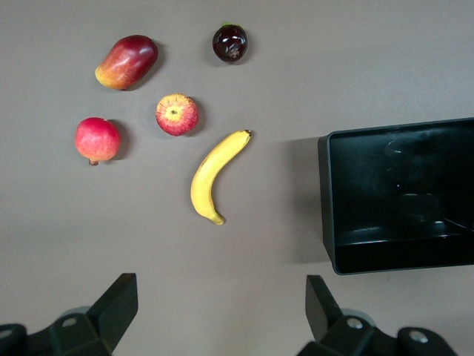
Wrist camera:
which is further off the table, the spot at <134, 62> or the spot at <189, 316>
The spot at <134, 62> is higher.
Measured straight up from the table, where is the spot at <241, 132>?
Its height is 1.1 in.
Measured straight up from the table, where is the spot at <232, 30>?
It's 1.9 in up.
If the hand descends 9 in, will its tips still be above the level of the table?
Yep
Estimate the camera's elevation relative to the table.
The camera is at 22.1 in.
